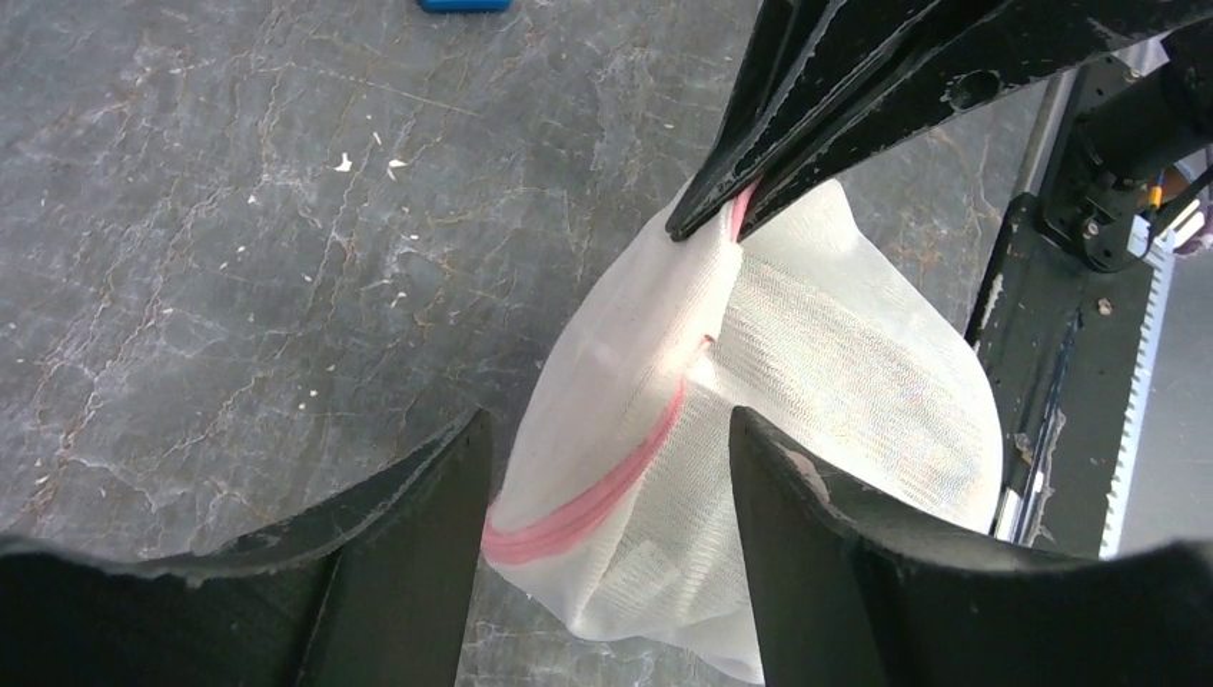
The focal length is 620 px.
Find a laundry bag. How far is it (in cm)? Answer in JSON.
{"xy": [777, 322], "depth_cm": 18.8}
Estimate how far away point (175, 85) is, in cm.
30.1
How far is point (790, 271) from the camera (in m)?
0.192
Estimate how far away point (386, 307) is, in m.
0.297
